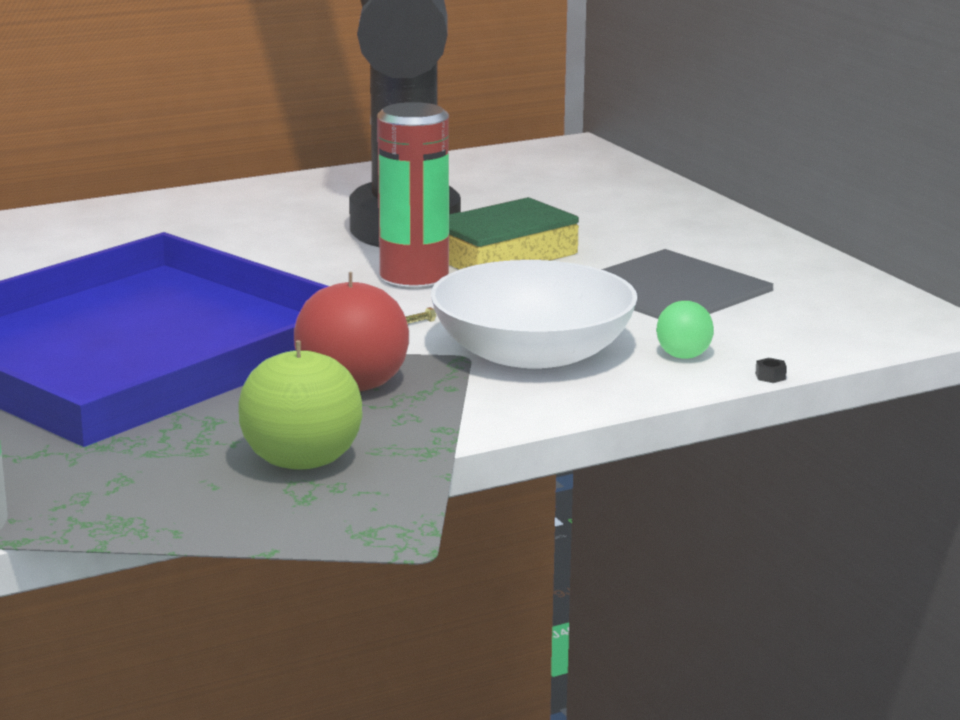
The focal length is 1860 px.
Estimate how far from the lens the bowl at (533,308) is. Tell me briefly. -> I'd say 134 cm.
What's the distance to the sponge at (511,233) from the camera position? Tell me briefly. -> About 144 cm.
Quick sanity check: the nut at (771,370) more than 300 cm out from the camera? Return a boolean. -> false
